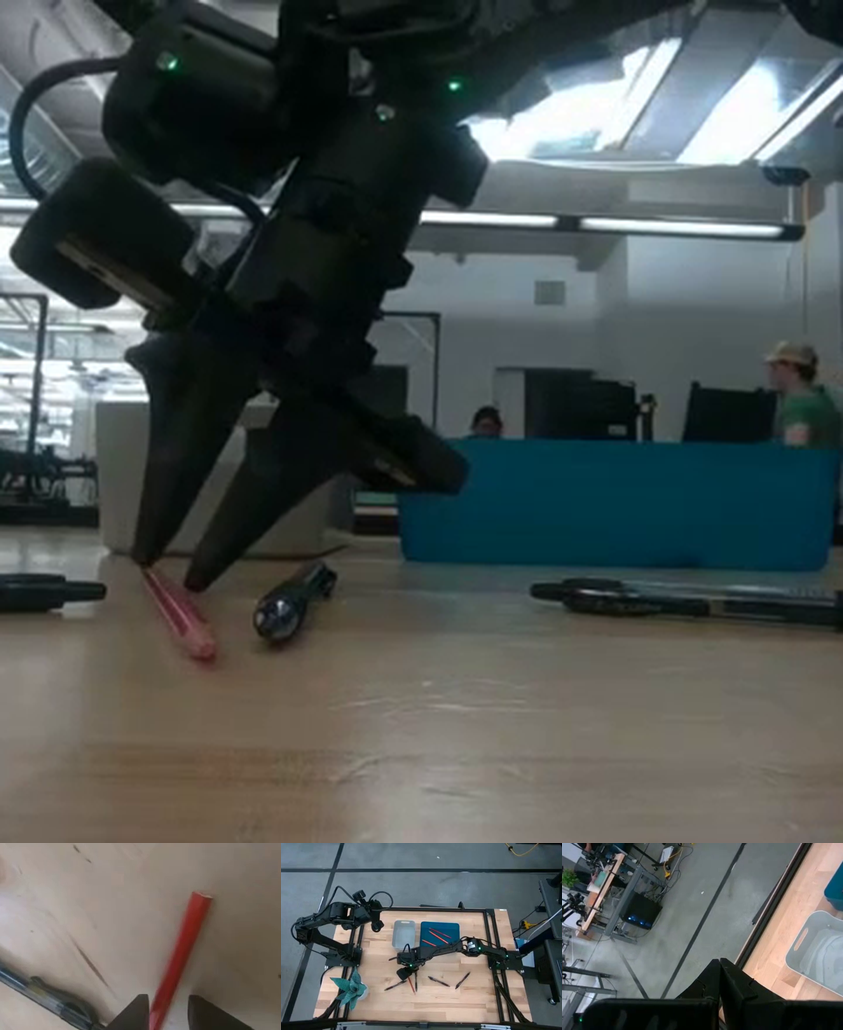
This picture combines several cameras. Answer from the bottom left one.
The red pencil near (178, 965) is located 1.8 cm from the end effector's fingertips.
